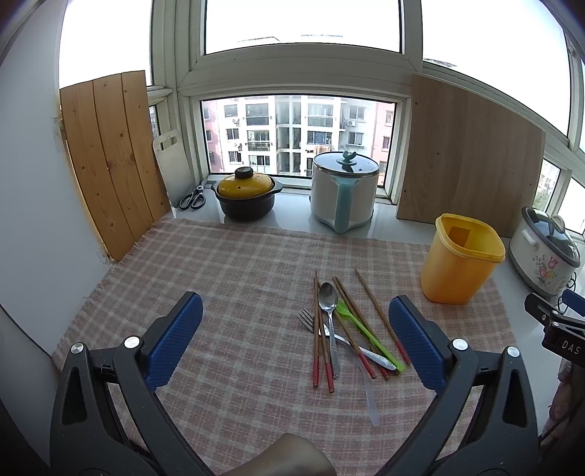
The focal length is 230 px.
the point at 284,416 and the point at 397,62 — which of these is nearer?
the point at 284,416

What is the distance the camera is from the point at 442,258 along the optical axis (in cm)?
31.5

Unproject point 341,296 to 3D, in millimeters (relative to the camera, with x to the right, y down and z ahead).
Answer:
(87, 117, 390)

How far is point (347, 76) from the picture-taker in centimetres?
47.4

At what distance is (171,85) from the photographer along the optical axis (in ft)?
1.739

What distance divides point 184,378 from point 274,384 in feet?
0.445

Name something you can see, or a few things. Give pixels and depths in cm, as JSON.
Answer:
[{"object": "metal fork", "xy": [307, 320], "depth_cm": 34.6}, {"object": "empty yellow tub", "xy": [459, 260], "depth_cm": 28.5}, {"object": "yellow lid", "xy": [245, 186], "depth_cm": 54.2}, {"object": "green plastic spoon", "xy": [353, 320], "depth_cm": 33.8}, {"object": "checked cloth", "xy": [238, 278], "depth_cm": 42.2}, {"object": "metal spoon", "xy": [329, 298], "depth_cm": 36.6}]

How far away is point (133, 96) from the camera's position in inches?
15.29

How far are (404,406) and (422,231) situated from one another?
458 mm

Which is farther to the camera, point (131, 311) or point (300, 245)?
point (300, 245)

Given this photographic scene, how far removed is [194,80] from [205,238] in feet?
1.614

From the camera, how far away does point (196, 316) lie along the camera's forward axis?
0.329ft

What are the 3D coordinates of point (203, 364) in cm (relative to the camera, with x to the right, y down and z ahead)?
(-13.6, 20.1, 27.7)

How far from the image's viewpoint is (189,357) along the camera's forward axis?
0.929 ft

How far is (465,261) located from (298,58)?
0.600 meters

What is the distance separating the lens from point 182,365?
27.0cm

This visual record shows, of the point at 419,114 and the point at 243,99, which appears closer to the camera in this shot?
the point at 419,114

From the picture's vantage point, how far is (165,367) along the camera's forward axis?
0.067 metres
